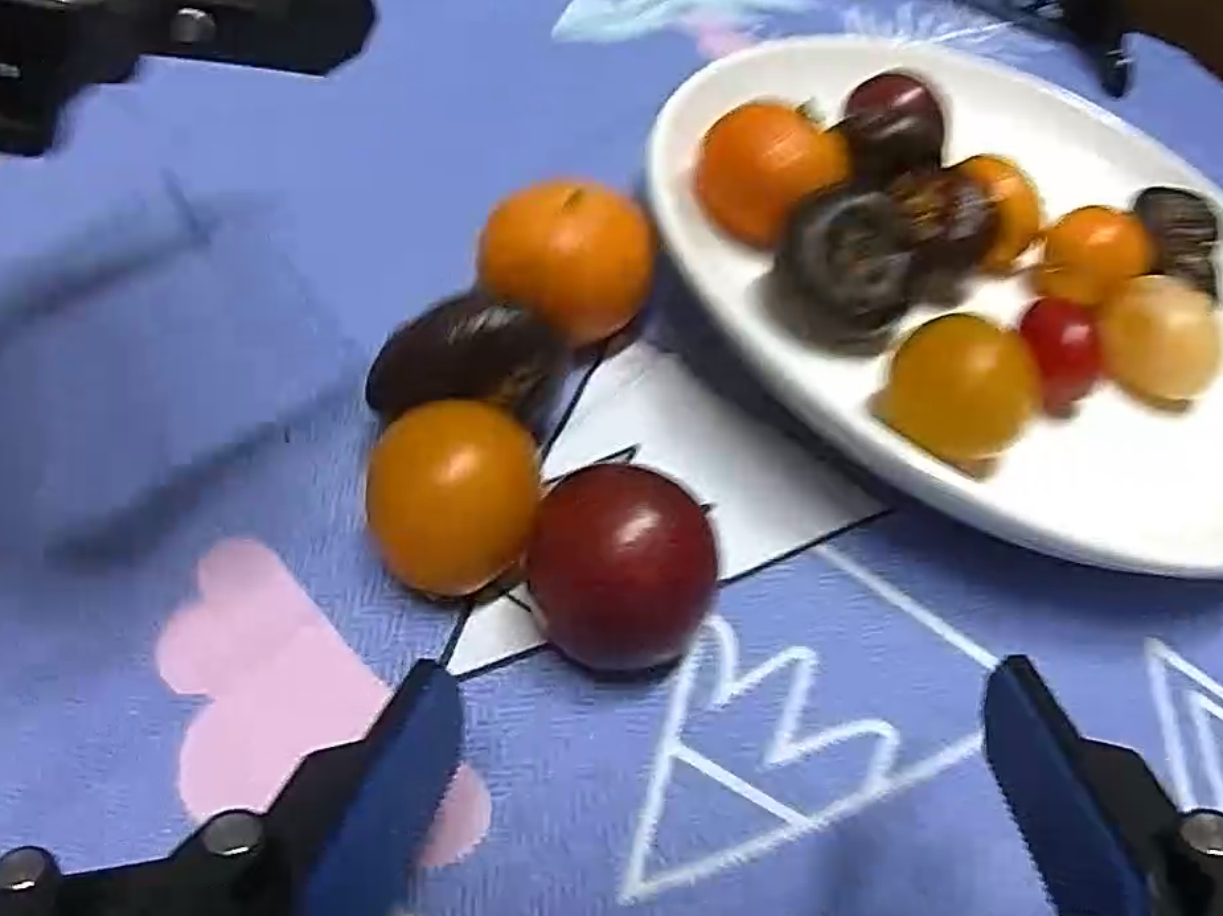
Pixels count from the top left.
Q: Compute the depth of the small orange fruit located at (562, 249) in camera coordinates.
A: Depth: 19.1 cm.
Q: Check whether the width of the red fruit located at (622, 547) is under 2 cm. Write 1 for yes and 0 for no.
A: 0
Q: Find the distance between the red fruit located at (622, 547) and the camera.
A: 14.1 cm.
